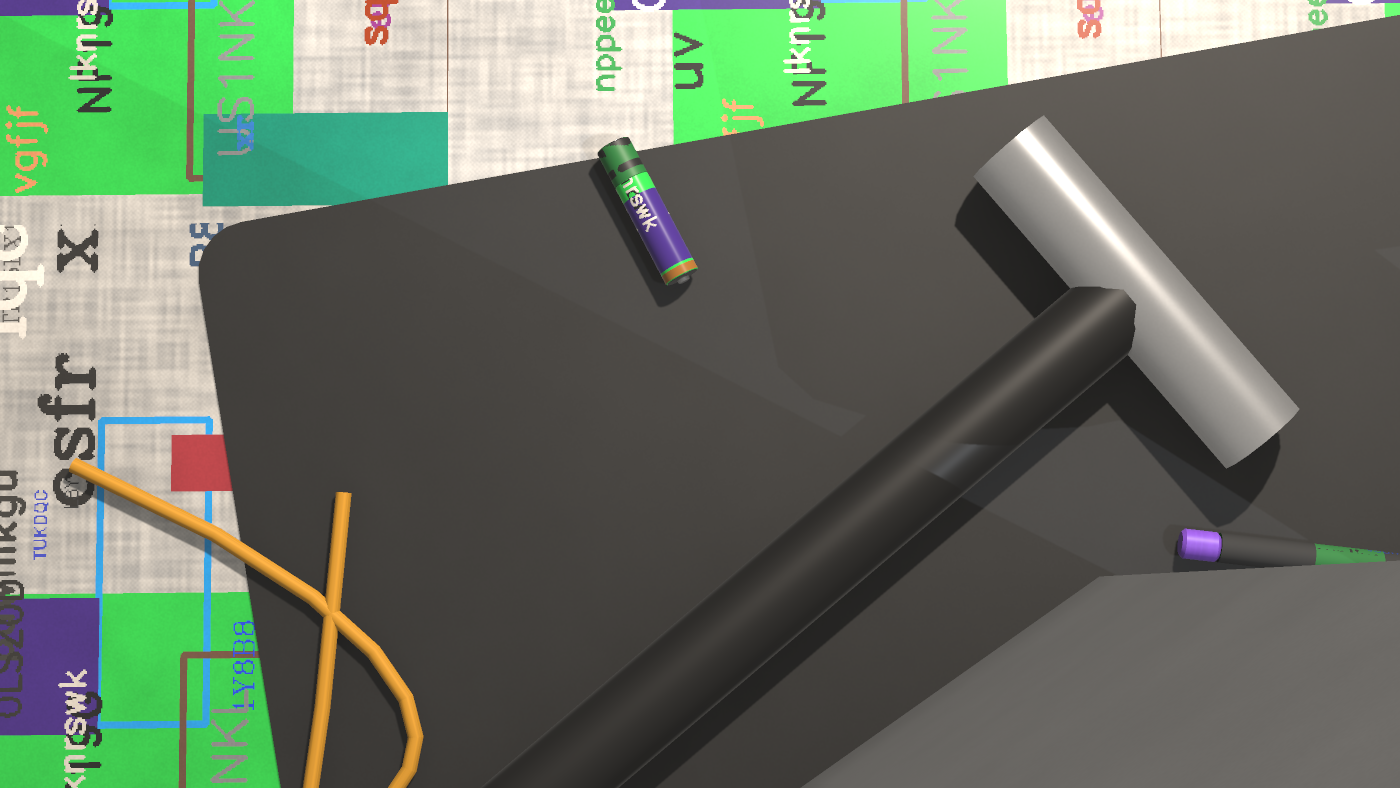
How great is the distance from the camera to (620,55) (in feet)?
2.13

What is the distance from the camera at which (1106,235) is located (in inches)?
24.31

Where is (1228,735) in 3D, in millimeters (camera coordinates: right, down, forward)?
(78, 50, 323)

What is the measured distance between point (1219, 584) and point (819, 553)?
0.531 feet

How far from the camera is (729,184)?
0.65m

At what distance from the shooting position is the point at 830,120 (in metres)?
0.65

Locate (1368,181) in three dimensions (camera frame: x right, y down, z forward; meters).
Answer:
(0.196, -0.062, 0.646)

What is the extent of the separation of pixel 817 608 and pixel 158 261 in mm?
217

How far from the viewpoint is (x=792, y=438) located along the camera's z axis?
2.096ft

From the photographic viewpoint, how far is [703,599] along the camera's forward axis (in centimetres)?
62.1

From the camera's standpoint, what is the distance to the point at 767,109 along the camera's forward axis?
648 mm

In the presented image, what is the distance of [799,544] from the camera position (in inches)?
24.11

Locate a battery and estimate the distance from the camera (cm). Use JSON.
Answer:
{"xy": [647, 211], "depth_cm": 63.4}

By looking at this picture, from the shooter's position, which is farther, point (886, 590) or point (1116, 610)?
point (886, 590)

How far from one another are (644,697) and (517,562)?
0.06m

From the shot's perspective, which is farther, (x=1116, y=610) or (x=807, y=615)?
(x=807, y=615)

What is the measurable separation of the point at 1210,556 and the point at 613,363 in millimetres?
180
